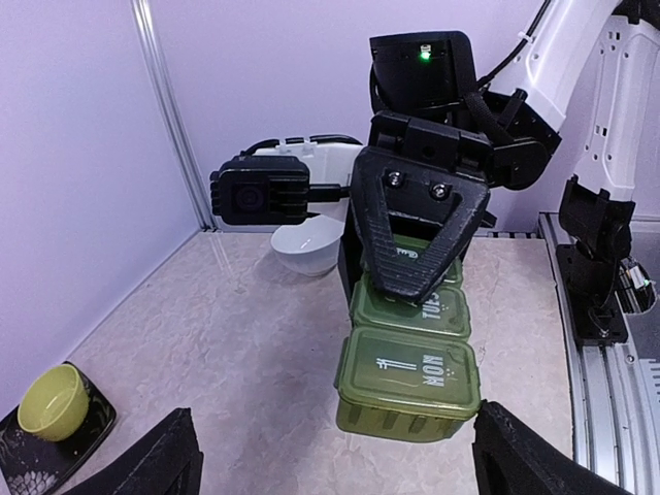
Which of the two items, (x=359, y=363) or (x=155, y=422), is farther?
(x=155, y=422)

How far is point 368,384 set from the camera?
92mm

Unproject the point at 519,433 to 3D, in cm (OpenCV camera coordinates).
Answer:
(4.5, 4.4, 7.1)

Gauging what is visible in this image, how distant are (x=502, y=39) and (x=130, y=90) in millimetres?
694

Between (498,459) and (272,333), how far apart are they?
414mm

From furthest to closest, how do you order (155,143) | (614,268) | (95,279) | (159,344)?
(155,143) → (95,279) → (159,344) → (614,268)

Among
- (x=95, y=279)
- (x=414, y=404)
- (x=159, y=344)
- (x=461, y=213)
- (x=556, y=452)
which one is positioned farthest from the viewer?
(x=95, y=279)

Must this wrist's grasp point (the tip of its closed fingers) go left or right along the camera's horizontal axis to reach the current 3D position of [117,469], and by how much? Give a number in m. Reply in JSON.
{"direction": "left", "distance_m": 0.048}

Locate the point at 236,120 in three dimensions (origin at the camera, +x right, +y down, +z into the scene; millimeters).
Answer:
(-193, -261, 696)

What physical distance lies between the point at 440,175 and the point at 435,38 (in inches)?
4.63

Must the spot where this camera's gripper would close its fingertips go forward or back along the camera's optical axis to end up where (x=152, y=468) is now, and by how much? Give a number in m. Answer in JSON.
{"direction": "back", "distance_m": 0.027}

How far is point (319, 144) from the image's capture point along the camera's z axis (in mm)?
205

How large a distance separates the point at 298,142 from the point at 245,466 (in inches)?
11.74

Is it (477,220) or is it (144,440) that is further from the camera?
(477,220)

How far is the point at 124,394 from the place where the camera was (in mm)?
406

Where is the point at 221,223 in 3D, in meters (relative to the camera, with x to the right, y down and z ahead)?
(-0.271, -0.061, 0.867)

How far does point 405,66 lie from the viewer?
8.64 inches

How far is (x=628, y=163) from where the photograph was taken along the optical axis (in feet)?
0.92

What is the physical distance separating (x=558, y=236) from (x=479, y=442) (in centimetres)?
54.5

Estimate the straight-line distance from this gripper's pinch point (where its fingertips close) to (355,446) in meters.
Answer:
0.26

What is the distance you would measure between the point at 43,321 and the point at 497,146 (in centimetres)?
67.6

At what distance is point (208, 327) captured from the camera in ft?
1.65

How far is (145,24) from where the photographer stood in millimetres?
609

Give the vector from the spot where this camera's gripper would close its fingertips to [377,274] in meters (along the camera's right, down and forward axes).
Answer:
(0.015, -0.042, 0.029)

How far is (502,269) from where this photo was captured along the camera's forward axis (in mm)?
484

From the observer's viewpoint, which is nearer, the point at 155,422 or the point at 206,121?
the point at 155,422

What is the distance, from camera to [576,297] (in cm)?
38.3
